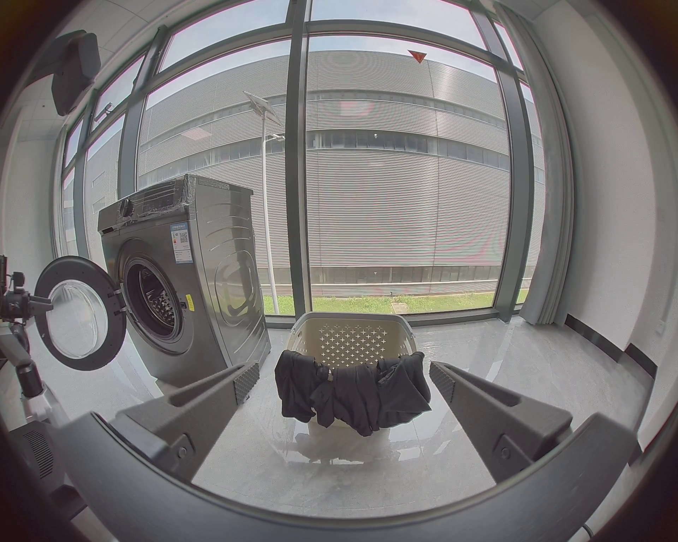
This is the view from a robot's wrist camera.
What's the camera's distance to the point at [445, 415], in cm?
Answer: It's about 52.8 cm away.
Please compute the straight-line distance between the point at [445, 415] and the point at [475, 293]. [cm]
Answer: Best guess: 96.9 cm.
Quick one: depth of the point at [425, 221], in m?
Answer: Depth: 1.025 m.
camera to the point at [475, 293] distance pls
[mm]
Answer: 1174 mm, roughly.
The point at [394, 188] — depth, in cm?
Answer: Approximately 97.1 cm.
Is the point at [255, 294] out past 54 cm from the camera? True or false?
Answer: true
